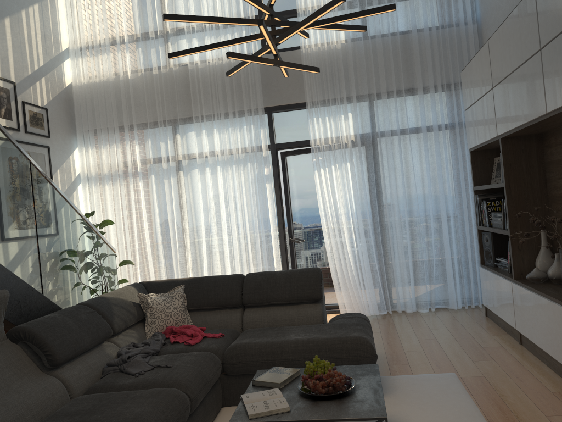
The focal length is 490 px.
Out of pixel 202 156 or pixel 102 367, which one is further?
pixel 202 156

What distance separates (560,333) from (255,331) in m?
2.01

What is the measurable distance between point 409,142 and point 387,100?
1.71 ft

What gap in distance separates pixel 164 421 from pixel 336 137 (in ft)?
12.5

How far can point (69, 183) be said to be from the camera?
575cm

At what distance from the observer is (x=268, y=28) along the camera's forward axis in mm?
5825

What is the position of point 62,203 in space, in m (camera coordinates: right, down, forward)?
(-1.60, -0.06, 3.58)

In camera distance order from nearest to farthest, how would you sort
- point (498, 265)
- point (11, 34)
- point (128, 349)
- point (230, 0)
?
point (128, 349)
point (498, 265)
point (11, 34)
point (230, 0)

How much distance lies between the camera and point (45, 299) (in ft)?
10.5

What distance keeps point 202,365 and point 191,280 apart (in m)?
1.31

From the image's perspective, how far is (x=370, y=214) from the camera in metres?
5.48

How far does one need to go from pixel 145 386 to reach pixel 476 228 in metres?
4.06

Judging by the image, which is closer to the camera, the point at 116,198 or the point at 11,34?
the point at 11,34

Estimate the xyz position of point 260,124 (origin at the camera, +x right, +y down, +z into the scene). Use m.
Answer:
(-0.23, -0.99, 5.55)

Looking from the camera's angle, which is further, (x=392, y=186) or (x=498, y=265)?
(x=392, y=186)

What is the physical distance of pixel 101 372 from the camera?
2.96m

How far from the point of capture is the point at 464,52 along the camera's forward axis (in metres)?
5.23

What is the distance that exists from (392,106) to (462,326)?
2.41 metres

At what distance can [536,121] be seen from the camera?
3161mm

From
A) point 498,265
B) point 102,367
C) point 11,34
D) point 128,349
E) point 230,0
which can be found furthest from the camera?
point 230,0

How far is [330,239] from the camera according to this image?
5.32 metres

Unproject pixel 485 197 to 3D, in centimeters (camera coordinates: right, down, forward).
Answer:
(200, -13, 476)

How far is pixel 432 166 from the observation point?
537cm
